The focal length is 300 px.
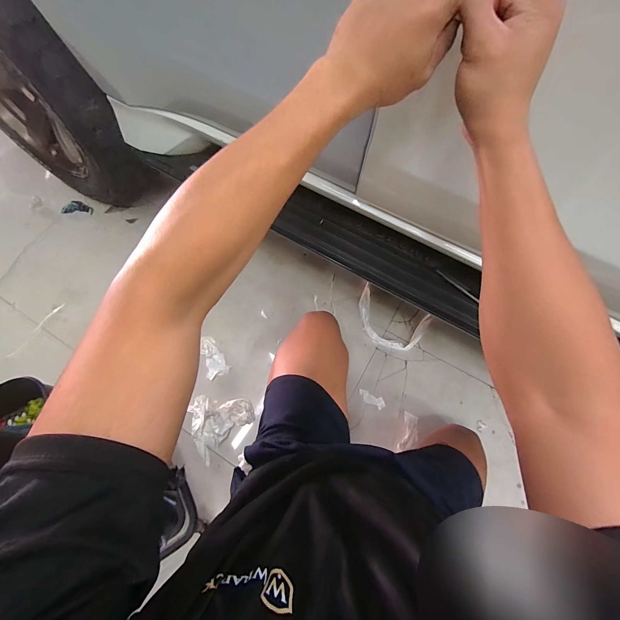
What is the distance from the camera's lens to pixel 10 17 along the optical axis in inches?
25.70

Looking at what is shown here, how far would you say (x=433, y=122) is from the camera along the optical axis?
39.5 cm

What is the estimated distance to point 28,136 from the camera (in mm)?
1101

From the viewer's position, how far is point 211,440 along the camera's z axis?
872mm

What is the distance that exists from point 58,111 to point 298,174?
94.2cm

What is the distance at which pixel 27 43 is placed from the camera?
2.257 ft

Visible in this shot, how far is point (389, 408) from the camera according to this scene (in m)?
0.924

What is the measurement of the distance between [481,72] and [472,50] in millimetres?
18

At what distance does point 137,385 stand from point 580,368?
29.9 cm

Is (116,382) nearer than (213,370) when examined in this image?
Yes

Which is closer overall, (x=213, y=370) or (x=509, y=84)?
(x=509, y=84)

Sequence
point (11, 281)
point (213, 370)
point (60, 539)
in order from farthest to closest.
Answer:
point (11, 281) → point (213, 370) → point (60, 539)

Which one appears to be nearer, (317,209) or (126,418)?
(126,418)

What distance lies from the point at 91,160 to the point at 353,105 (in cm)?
99.4

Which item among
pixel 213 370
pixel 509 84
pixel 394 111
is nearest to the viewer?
pixel 509 84

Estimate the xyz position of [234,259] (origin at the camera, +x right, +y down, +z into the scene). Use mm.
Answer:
(-62, -42, 247)

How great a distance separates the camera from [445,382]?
3.135 feet

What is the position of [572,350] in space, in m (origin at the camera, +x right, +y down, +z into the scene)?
(0.192, 0.030, 0.221)

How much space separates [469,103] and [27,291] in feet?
4.894

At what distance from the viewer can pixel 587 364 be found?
0.213 m

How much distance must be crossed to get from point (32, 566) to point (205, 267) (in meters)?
0.174

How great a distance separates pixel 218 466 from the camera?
2.747ft

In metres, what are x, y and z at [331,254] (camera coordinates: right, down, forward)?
(0.055, -0.146, 0.792)
